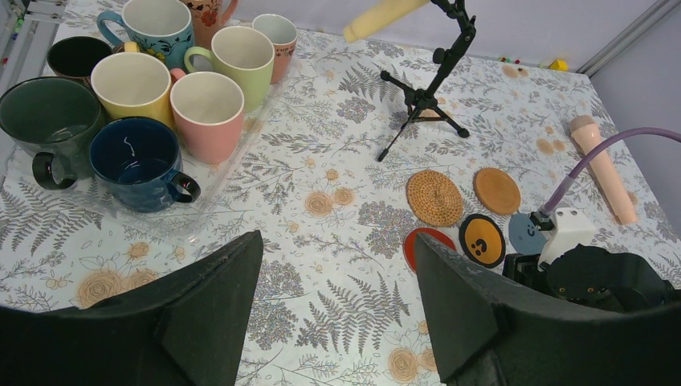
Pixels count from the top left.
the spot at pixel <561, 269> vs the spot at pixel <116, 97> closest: The spot at pixel <561, 269>.
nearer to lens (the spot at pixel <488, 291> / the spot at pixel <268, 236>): The spot at pixel <488, 291>.
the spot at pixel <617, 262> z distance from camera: 277 millimetres.
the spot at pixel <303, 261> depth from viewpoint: 456 millimetres.
